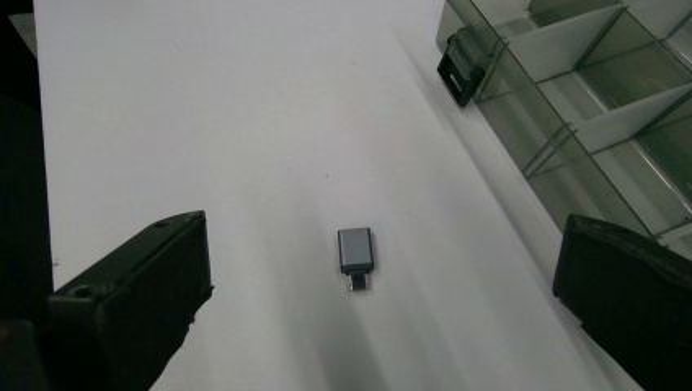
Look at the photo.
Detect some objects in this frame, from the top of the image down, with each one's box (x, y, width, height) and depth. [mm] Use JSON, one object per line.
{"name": "clear plastic divided box", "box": [437, 0, 255, 259], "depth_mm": 188}
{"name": "black plastic clip", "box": [437, 36, 48, 72], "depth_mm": 179}
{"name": "gray USB-C adapter", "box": [338, 228, 36, 64], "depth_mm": 149}

